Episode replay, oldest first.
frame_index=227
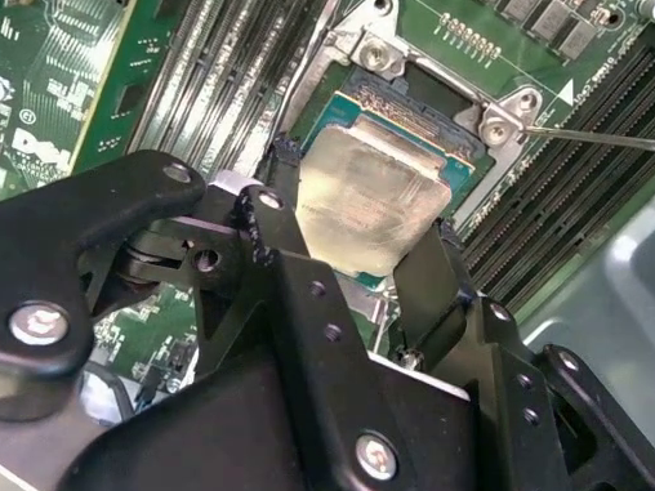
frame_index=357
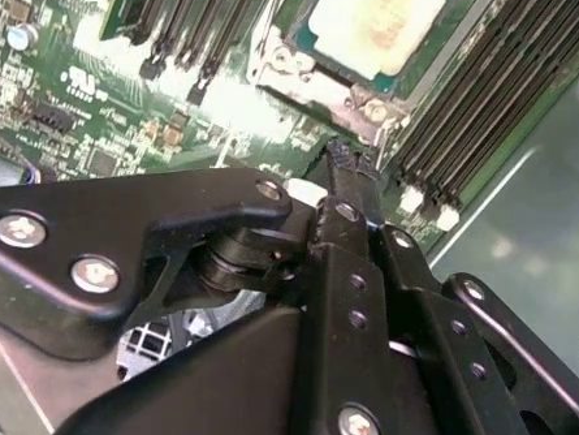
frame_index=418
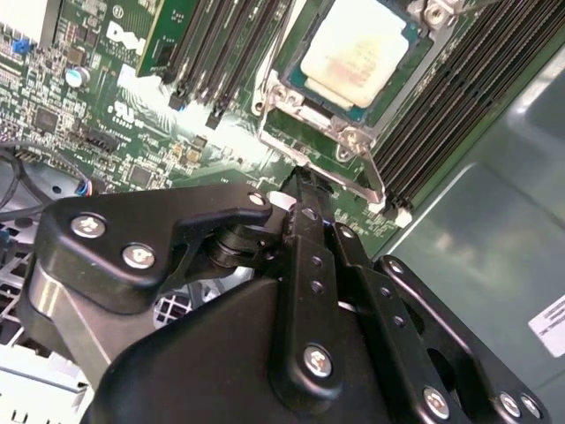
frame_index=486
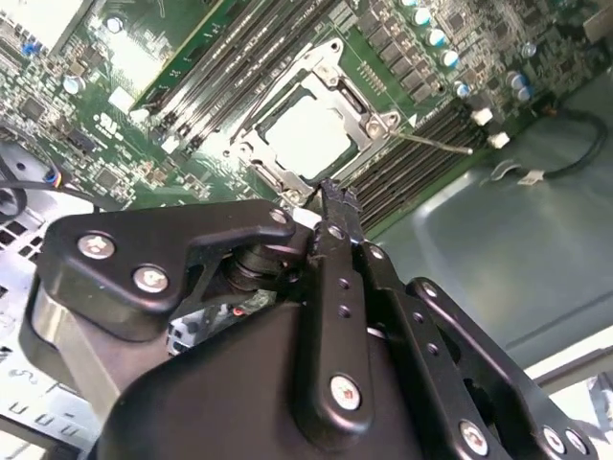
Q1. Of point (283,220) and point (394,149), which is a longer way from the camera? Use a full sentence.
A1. Of point (283,220) and point (394,149), the one farther from the camera is point (394,149).

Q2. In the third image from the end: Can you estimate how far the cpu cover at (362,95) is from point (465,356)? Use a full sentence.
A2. Between point (465,356) and the cpu cover at (362,95), the distance is 15.3 cm.

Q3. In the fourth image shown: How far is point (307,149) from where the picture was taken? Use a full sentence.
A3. The z-distance from the camera to point (307,149) is 24.1 cm.

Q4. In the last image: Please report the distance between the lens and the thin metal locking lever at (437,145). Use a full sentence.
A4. The thin metal locking lever at (437,145) has a depth from the camera of 24.4 cm.

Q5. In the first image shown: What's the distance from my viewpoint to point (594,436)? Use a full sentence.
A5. Point (594,436) lies at roughly 9.8 cm from the camera.

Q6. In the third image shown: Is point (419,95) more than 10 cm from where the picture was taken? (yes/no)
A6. yes

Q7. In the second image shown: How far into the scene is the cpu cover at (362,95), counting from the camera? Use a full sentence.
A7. The cpu cover at (362,95) appears at a camera distance of 21.9 cm.

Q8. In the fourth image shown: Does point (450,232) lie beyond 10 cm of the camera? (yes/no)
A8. yes

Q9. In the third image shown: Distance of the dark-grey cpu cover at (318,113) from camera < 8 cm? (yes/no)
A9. no

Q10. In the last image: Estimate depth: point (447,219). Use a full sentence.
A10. The camera sees point (447,219) at a depth of 24.7 cm.

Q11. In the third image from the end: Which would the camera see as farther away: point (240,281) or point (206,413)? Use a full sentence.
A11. Of point (240,281) and point (206,413), the one farther from the camera is point (240,281).

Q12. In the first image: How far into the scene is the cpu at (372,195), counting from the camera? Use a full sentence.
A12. The cpu at (372,195) appears at a camera distance of 14.3 cm.

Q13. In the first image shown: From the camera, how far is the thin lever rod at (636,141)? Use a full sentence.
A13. The thin lever rod at (636,141) appears at a camera distance of 12.3 cm.

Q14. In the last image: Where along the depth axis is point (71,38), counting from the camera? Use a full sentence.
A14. By my estimate, point (71,38) is 21.4 cm from the camera.

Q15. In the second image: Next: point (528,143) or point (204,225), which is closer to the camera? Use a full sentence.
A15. Between point (528,143) and point (204,225), the one closer to the camera is point (204,225).

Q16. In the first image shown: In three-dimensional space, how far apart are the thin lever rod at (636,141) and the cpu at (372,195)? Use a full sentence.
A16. The straight-line distance between the thin lever rod at (636,141) and the cpu at (372,195) is 6.6 cm.

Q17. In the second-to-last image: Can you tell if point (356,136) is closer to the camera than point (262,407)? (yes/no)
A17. no

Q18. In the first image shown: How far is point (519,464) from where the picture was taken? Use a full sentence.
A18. The distance between the lens and point (519,464) is 7.3 cm.

